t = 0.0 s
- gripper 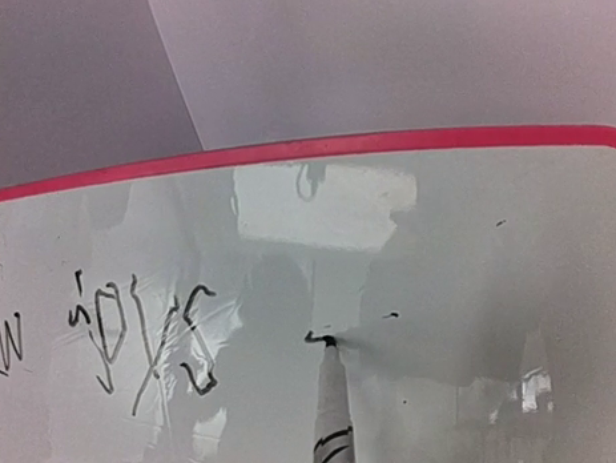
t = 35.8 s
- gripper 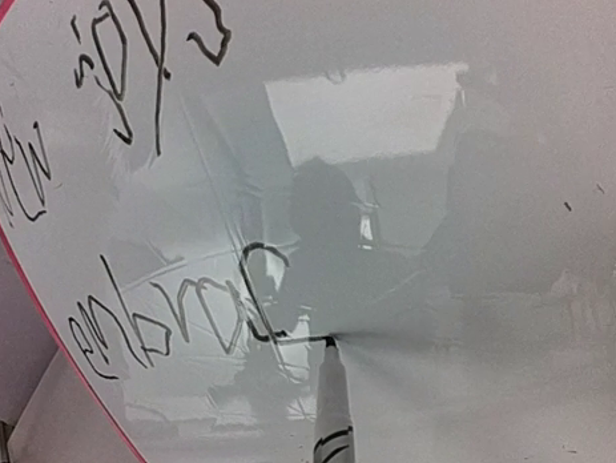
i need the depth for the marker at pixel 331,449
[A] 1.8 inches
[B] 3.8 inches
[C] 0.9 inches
[B] 3.8 inches
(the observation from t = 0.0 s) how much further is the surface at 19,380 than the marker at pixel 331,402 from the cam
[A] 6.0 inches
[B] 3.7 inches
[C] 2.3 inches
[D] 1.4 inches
[B] 3.7 inches
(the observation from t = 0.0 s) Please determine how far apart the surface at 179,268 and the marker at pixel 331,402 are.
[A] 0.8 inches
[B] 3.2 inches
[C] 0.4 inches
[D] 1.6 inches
[B] 3.2 inches
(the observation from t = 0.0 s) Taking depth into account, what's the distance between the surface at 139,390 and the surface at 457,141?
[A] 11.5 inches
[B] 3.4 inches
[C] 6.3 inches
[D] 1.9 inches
[C] 6.3 inches
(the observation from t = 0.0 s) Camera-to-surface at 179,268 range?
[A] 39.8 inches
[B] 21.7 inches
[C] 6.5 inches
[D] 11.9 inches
[C] 6.5 inches
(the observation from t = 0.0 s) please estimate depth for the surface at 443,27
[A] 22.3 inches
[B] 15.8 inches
[B] 15.8 inches
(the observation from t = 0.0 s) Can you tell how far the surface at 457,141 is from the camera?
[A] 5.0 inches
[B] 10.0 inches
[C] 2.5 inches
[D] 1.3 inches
[A] 5.0 inches
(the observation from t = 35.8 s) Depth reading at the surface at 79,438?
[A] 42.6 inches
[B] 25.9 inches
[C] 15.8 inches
[C] 15.8 inches
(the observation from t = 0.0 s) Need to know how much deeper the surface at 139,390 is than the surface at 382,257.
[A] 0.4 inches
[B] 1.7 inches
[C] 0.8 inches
[B] 1.7 inches
